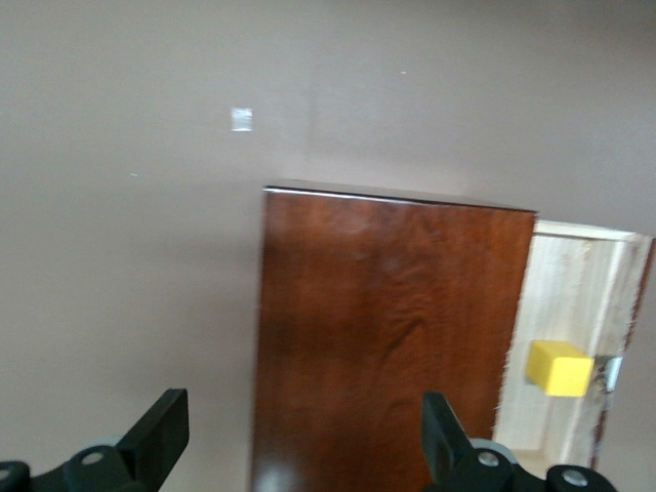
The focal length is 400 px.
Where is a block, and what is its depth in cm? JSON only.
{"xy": [559, 367], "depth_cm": 45.8}
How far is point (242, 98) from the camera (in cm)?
53.2
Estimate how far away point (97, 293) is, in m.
0.573
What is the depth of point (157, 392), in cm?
60.9
